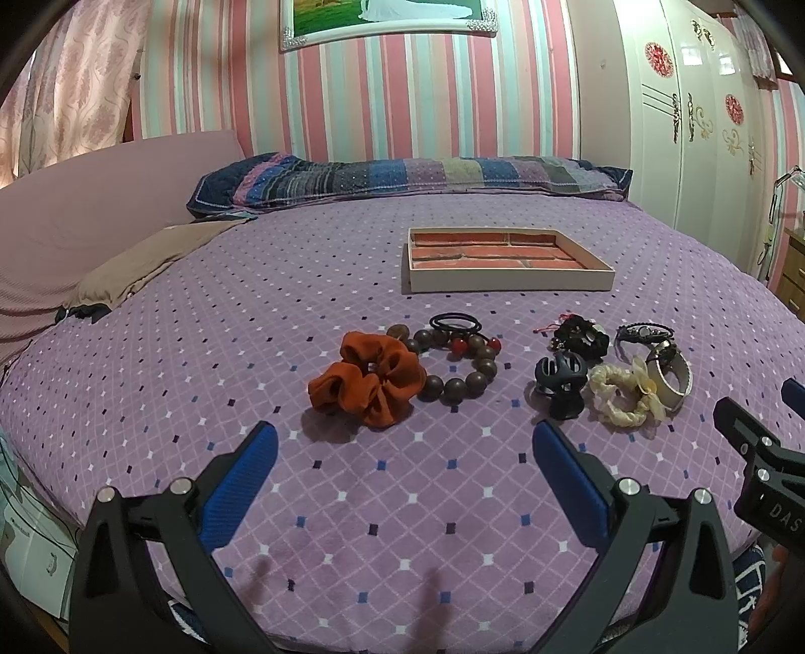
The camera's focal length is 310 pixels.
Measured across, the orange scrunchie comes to three inches.
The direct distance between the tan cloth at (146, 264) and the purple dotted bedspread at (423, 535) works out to forty inches.
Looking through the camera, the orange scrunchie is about nine inches away.
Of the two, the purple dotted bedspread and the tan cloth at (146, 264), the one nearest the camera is the purple dotted bedspread.
